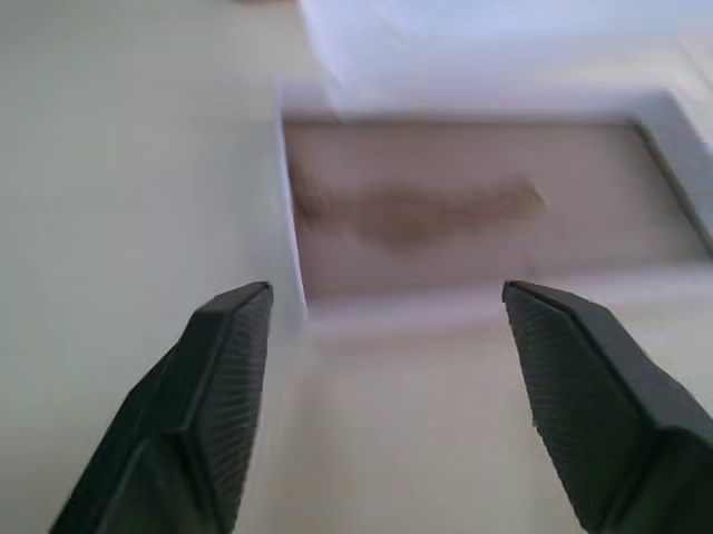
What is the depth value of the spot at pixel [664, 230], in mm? 183
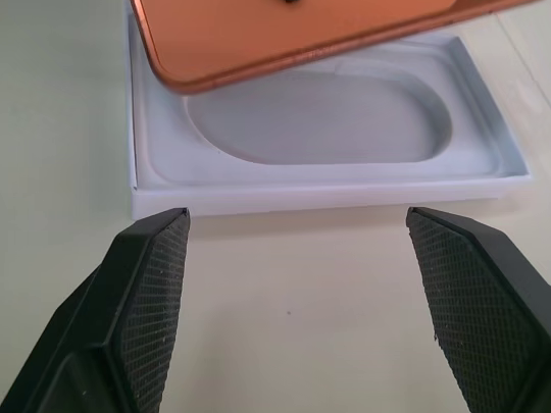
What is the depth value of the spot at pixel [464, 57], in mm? 245
